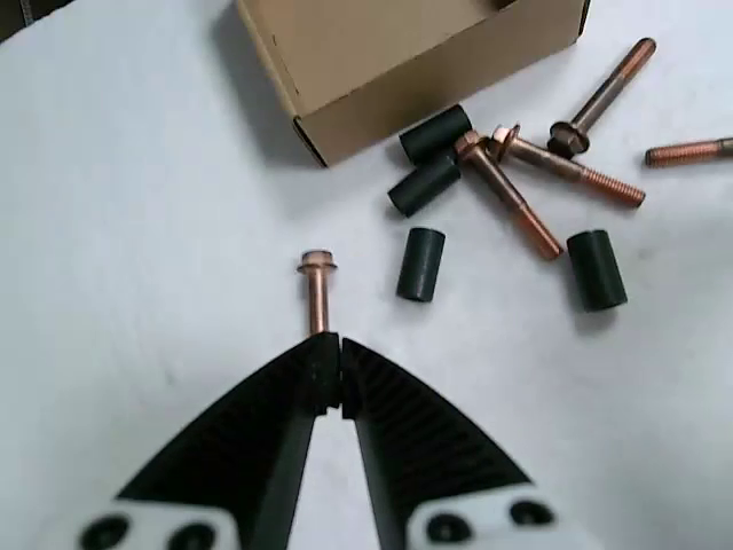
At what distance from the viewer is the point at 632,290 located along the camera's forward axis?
233 millimetres

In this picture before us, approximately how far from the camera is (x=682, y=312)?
227 mm

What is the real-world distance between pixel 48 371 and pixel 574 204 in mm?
290

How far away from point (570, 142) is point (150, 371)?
0.239 m

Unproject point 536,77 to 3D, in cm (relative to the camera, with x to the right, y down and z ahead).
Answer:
(8.9, -10.4, 27.3)

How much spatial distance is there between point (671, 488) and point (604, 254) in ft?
0.323

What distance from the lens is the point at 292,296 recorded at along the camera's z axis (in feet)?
0.872

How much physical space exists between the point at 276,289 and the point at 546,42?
0.185 metres

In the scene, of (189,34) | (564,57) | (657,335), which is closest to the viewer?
(657,335)

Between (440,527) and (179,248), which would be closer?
(440,527)

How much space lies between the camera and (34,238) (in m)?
0.311

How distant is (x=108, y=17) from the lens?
352 millimetres

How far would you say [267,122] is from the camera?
30.0cm

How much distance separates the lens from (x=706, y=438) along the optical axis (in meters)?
0.211

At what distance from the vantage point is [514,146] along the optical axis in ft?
0.824

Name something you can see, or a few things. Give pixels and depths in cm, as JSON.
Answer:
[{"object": "copper bolt", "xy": [317, 288], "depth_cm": 25.7}]

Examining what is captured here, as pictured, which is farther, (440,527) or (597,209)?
(597,209)

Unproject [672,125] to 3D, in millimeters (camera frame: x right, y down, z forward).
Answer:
(148, -72, 251)
